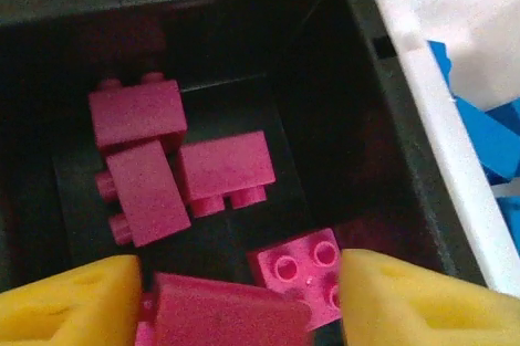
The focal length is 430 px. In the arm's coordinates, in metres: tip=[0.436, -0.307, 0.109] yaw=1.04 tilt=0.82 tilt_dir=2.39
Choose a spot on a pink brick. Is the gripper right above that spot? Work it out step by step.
Pink brick: pixel (228, 326)
Where the gripper would land: (238, 274)
Error right in the picture: about -0.003 m
Error up in the picture: about -0.010 m
Picture right, in the arm's axes = (cos(yaw), sin(yaw)) = (cos(1.04), sin(1.04)) = (0.506, 0.862)
Picture up, in the arm's axes = (-sin(yaw), cos(yaw)) = (-0.862, 0.506)
Move = error right * picture right + error up * picture up = -0.003 * (0.506, 0.862) + (-0.010) * (-0.862, 0.506) = (0.007, -0.008) m
New position = tip + move = (0.436, -0.307) + (0.007, -0.008) = (0.443, -0.315) m
Distance to move = sqrt(0.007^2 + (-0.008)^2) = 0.011 m
Lined up (within 0.02 m)? 0.011 < 0.02, so yes
